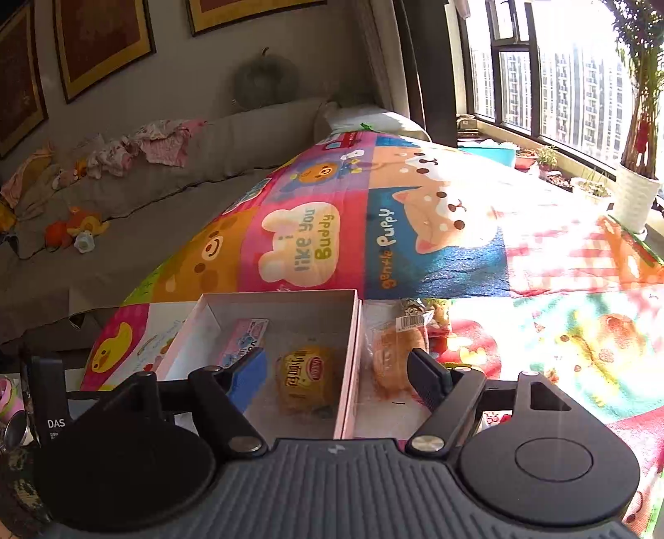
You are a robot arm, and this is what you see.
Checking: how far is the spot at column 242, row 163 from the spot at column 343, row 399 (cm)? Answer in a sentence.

The distance separating the spot at column 242, row 163 and the spot at column 343, row 399 is roughly 129.1 cm.

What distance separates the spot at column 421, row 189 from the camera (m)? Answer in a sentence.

In this image, the depth of the spot at column 421, row 189 is roughly 0.465 m.

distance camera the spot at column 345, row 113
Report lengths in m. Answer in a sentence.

From where the picture was taken, the spot at column 345, row 113 is about 1.022 m away.

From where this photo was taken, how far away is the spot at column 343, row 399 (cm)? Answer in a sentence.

The distance from the camera to the spot at column 343, row 399 is 23.8 cm.

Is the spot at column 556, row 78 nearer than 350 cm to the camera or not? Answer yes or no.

Yes

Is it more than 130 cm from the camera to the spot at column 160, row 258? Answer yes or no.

No

